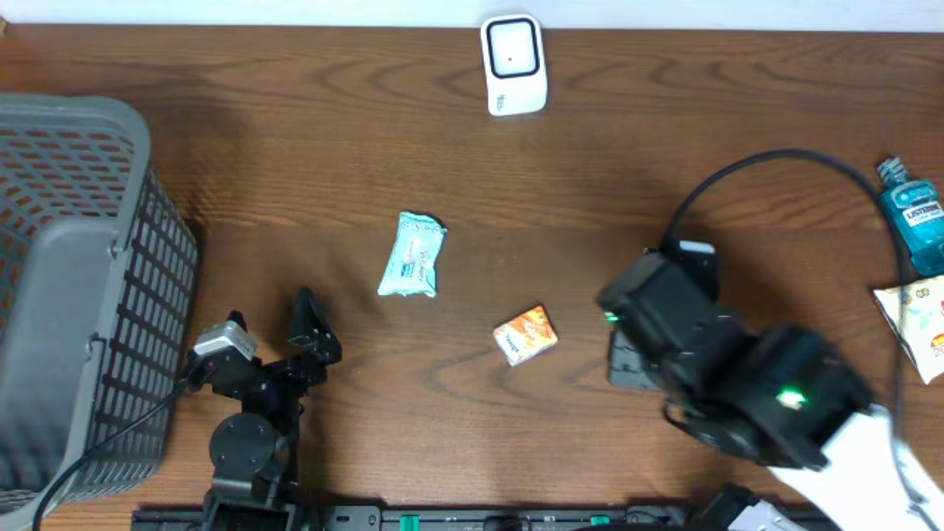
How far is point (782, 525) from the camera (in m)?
0.636
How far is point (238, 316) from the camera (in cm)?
76.0
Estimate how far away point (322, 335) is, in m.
0.726
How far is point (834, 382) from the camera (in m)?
0.400
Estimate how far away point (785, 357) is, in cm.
40.4
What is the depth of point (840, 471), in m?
0.389
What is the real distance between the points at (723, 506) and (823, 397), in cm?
35.5
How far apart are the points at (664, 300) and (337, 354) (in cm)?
38.6
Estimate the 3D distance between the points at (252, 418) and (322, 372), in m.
0.125
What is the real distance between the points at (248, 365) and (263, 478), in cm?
13.0
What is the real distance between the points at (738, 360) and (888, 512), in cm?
11.7
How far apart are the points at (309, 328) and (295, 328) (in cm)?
1.5
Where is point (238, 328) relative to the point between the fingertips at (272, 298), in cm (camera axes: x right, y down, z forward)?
-4.1, 3.4, 0.9
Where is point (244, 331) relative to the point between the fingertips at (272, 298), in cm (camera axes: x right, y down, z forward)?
-3.6, 3.7, 1.4
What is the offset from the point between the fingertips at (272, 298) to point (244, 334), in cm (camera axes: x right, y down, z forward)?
-3.6, 4.1, 1.3
